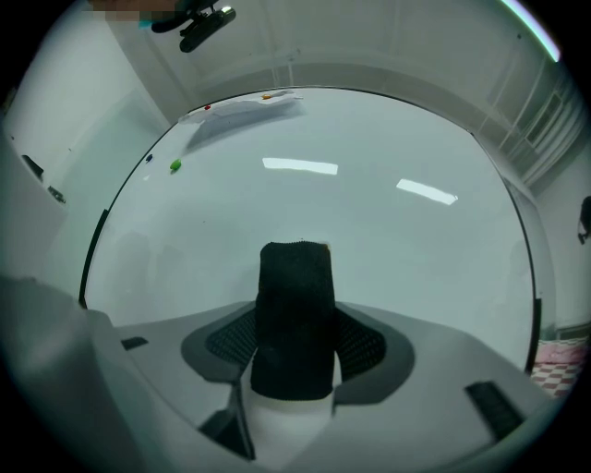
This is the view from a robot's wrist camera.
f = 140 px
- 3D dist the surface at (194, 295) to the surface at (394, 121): 451 mm
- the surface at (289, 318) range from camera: 80 mm
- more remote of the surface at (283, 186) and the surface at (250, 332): the surface at (283, 186)
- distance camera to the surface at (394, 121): 211 mm
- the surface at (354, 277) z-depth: 114 mm
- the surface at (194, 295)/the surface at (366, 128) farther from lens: the surface at (366, 128)
